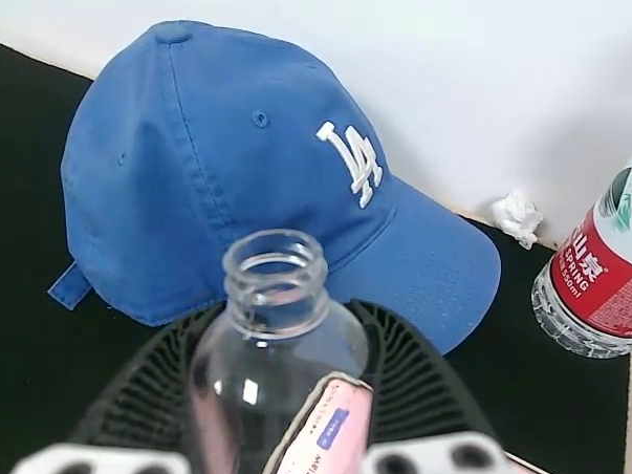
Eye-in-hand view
The white-lettered blue cap located at (213, 172) and the red-labelled bottle located at (600, 288) sit about 17.3 centimetres from each other.
The surface at (178, 185) has a depth from the camera of 20.8 centimetres.
Between the surface at (33, 177) and the surface at (190, 307), the one that lies farther from the camera is the surface at (33, 177).
